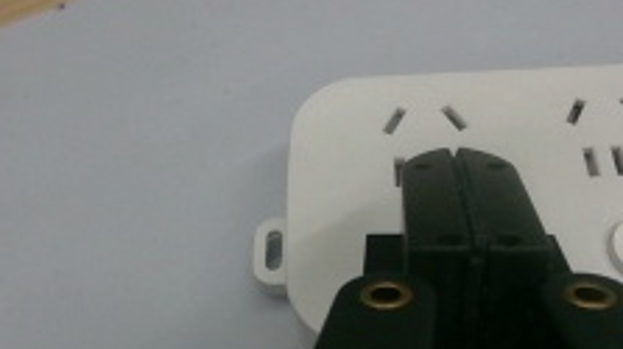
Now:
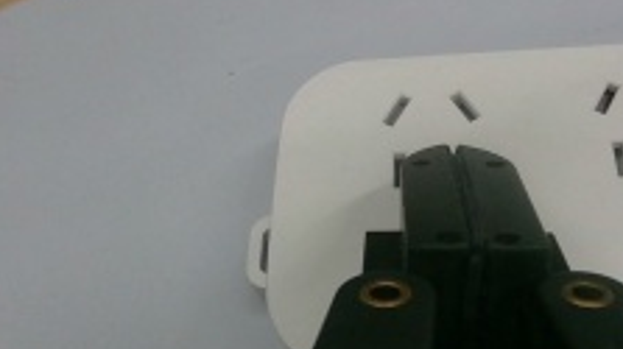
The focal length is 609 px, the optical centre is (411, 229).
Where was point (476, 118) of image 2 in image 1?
[464, 128]
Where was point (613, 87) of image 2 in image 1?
[580, 103]
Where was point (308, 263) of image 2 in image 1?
[323, 254]
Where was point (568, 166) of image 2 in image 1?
[546, 168]
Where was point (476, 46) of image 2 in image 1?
[452, 69]
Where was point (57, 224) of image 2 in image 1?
[61, 232]
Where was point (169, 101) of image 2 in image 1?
[166, 117]
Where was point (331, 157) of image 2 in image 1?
[338, 162]
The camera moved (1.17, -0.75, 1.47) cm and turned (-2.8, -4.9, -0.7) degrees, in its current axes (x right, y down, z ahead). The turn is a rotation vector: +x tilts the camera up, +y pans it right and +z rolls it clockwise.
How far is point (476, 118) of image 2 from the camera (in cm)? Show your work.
Same point in image 1: (464, 128)
Lens distortion: small
Without the rotation = (464, 128) rotated by (2.8, 4.9, 0.7) degrees = (519, 97)
Disparity in x = 519 - 476 = 43 px
Pixels from centre = 519 - 411 = 108 px
Depth = (focal length × move right - pixels from centre × move ahead) / disparity = (609 × 1.17 - 108 × 1.47) / 43 = (712.53 - 158.76) / 43 = 553.77 / 43 = 12.9 cm
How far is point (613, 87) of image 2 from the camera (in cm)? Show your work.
Same point in image 1: (580, 103)
Lens distortion: small
Without the rotation = (580, 103) rotated by (2.8, 4.9, 0.7) degrees = (642, 70)
Disparity in x = 642 - 613 = 29 px
Pixels from centre = 642 - 411 = 231 px
Depth = (focal length × move right - pixels from centre × move ahead) / disparity = (609 × 1.17 - 231 × 1.47) / 29 = (712.53 - 339.57) / 29 = 372.96 / 29 = 12.9 cm
